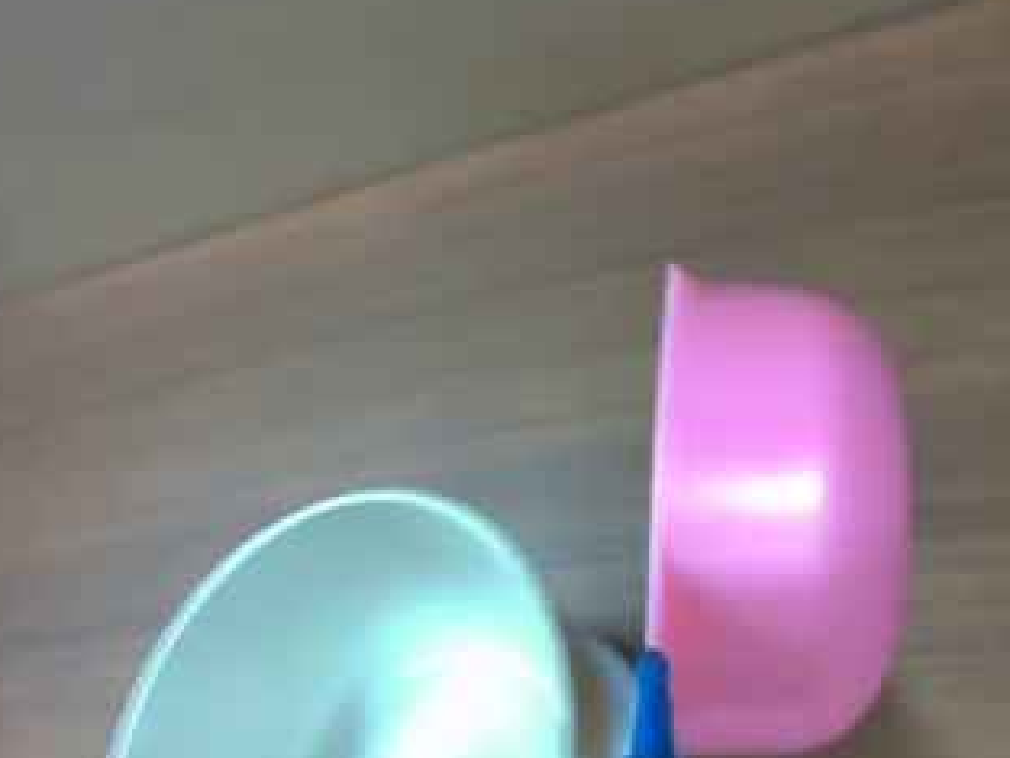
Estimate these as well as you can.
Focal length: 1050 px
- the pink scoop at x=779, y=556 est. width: 33mm
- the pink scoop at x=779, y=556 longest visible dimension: 63mm
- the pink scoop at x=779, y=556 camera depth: 127mm
